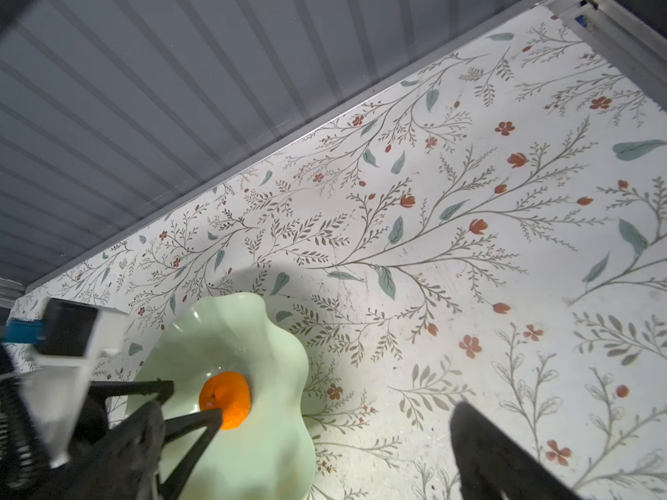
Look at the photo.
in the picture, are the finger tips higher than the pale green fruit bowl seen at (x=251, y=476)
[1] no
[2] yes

[2] yes

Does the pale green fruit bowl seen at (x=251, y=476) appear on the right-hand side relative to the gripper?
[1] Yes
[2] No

[2] No

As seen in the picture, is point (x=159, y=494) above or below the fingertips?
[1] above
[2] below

[2] below

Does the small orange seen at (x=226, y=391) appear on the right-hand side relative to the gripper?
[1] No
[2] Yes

[1] No

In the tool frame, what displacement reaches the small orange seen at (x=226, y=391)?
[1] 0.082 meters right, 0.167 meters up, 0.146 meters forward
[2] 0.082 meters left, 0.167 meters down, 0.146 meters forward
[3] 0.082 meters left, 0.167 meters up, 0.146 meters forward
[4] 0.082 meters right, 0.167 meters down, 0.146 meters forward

[2] 0.082 meters left, 0.167 meters down, 0.146 meters forward

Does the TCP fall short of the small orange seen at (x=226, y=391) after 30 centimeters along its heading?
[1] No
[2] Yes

[1] No

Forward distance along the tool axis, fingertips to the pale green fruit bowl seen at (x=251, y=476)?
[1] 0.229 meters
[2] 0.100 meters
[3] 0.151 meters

[2] 0.100 meters

